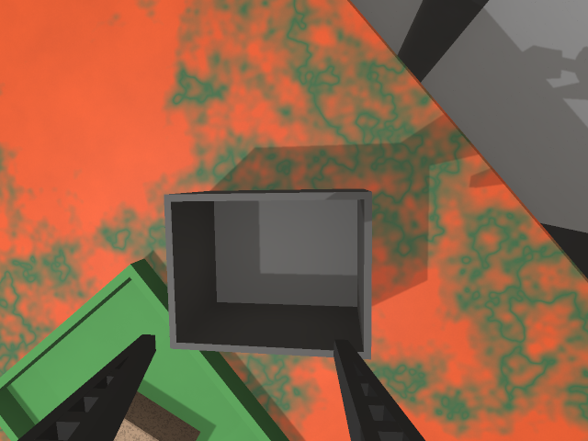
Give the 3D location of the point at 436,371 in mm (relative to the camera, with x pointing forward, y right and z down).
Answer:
(291, 98, 104)

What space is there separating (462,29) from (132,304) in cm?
58.3

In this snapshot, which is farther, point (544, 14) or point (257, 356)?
point (544, 14)

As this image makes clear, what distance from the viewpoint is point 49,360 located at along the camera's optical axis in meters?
0.321

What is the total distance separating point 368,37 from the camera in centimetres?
27.5

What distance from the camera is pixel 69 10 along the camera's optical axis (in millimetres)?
294

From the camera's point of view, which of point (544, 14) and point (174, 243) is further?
point (544, 14)

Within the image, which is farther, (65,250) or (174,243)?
(65,250)

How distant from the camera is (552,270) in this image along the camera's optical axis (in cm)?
27.7

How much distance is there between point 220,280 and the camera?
0.299 m

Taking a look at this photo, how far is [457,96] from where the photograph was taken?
811 mm

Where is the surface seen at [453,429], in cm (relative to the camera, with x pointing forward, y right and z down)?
(29.4, 11.0, 14.5)

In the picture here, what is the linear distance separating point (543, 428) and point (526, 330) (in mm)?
69

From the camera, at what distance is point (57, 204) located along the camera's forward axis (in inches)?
12.21

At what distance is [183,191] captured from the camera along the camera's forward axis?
0.298m

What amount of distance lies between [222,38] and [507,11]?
1.270 feet

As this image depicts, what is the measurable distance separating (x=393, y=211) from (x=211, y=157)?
5.23 inches
